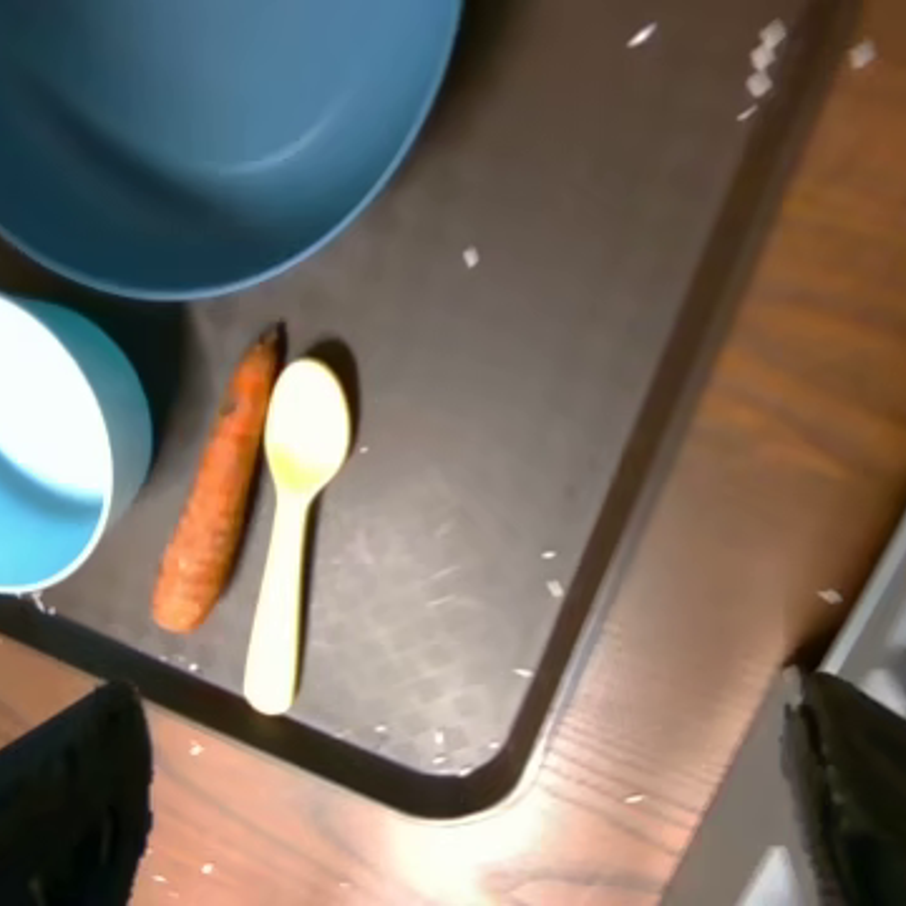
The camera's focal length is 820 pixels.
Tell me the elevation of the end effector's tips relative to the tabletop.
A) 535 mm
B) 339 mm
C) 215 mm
C)
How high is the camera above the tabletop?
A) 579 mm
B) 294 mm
B)
